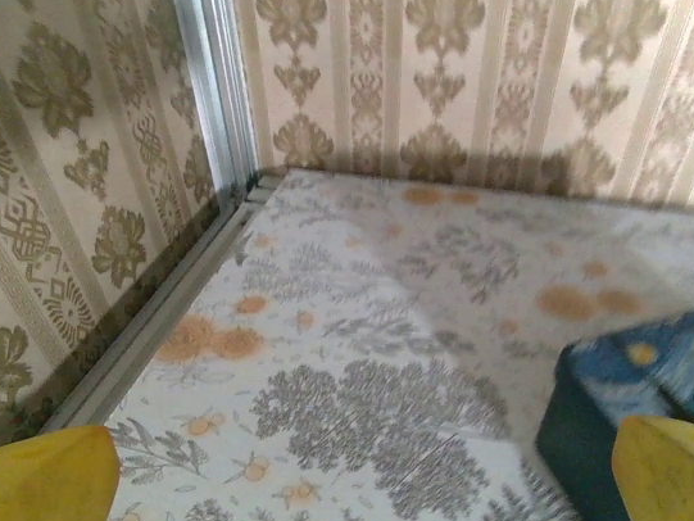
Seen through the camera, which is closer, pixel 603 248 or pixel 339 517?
pixel 339 517

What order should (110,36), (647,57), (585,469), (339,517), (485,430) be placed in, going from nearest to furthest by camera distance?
(585,469)
(339,517)
(485,430)
(110,36)
(647,57)

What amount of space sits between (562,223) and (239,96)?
0.346 meters

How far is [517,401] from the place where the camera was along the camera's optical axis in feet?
1.011

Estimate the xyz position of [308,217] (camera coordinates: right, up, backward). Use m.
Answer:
(-0.037, 0.041, -0.479)

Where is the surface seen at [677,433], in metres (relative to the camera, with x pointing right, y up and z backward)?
(0.054, -0.028, -0.079)

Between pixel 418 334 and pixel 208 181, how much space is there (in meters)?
0.313

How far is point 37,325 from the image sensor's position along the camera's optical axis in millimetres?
352

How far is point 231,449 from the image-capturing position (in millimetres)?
289

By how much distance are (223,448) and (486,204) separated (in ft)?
1.077

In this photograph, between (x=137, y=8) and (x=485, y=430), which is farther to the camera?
(x=137, y=8)

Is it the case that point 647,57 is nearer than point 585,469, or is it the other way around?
point 585,469

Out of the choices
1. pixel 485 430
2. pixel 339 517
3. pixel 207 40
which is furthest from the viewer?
pixel 207 40

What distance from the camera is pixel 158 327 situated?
0.386m

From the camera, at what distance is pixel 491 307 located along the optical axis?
374mm

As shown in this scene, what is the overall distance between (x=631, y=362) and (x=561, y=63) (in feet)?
0.993

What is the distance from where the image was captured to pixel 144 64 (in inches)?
16.60

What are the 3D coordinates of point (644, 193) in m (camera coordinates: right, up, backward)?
(0.290, 0.066, -0.480)

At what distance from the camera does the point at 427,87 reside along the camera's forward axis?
18.85 inches

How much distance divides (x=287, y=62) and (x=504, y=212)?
26.0 cm

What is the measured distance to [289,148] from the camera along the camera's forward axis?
0.558 metres

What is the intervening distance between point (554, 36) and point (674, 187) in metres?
0.188

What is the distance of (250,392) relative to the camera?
1.053 feet
